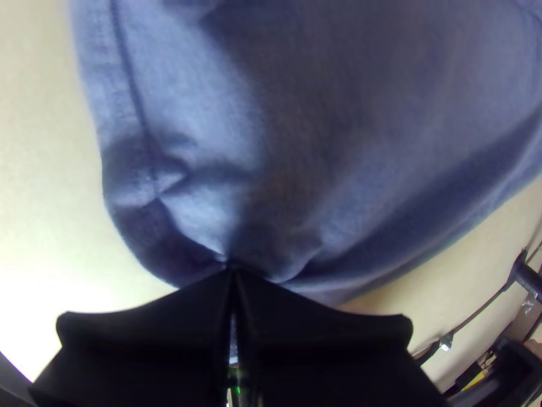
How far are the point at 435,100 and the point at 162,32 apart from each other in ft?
0.452

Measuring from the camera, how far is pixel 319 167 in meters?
0.113

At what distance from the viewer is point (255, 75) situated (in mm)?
93

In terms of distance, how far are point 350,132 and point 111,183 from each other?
0.107 m

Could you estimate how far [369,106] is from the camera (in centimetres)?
10.9

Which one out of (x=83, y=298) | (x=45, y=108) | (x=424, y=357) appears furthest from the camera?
(x=424, y=357)

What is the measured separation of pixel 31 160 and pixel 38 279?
0.238 feet

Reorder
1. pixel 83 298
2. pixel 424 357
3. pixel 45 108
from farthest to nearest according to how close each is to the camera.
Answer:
pixel 424 357, pixel 83 298, pixel 45 108

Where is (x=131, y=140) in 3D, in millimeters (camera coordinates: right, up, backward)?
(-55, 26, -91)

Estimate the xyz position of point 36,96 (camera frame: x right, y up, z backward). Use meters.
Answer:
(-0.101, 0.050, -0.072)

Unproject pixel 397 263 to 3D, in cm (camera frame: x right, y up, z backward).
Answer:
(7.9, -3.6, -14.5)

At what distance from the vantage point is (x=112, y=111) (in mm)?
85

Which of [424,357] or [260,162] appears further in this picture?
[424,357]

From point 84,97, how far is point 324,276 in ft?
0.476

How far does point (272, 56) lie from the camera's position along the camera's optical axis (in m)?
0.092

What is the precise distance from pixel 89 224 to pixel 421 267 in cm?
20.3

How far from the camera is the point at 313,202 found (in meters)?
0.118

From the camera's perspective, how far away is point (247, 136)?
3.98 inches

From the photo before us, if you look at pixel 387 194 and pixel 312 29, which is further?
pixel 387 194

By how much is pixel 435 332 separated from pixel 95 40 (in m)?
0.344

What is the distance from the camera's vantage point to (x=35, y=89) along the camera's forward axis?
2.78 inches

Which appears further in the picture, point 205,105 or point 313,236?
point 313,236

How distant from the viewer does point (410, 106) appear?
114 millimetres
